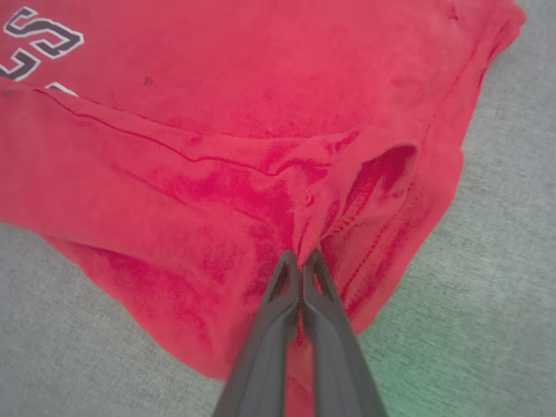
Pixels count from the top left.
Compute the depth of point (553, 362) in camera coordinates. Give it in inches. About 4.1in.
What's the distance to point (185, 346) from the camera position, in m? About 0.119m.
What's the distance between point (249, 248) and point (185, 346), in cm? About 4.9cm.
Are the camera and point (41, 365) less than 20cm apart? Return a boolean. True
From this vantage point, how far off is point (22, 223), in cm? About 14.4cm.
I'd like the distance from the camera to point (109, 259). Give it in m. About 0.134m.
